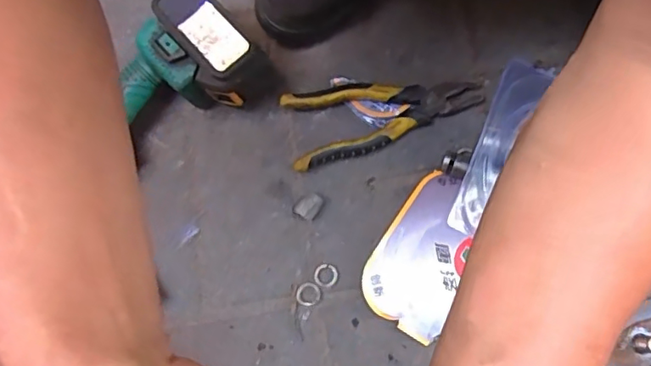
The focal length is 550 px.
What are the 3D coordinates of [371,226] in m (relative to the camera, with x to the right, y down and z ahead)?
(0.047, 0.041, 0.533)

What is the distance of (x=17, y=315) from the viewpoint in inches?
6.85

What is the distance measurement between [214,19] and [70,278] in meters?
0.37

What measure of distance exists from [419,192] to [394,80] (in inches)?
4.81

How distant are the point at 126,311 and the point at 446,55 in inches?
17.60

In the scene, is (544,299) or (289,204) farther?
(289,204)

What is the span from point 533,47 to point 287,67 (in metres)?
0.26

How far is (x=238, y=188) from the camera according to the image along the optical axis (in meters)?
0.56

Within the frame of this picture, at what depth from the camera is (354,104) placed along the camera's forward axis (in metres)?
0.55

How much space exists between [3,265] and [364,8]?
0.45 meters

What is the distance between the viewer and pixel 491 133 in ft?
1.58

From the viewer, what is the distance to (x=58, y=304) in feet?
0.59

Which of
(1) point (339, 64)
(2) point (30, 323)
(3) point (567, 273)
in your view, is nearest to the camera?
(2) point (30, 323)

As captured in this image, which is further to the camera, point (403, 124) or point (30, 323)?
point (403, 124)

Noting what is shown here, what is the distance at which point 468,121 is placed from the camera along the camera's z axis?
540 millimetres

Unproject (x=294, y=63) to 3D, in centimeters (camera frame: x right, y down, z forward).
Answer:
(-2.9, -12.5, 58.4)

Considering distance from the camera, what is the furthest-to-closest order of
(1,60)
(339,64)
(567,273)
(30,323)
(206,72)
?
(339,64)
(206,72)
(567,273)
(1,60)
(30,323)

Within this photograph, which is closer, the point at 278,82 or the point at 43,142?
the point at 43,142

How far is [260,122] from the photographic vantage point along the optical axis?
1.852 ft

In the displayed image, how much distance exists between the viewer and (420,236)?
0.51 metres

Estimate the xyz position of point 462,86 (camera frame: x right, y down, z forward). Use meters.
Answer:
(0.139, -0.097, 0.535)

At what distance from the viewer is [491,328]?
22.6 centimetres

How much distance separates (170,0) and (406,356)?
1.259ft
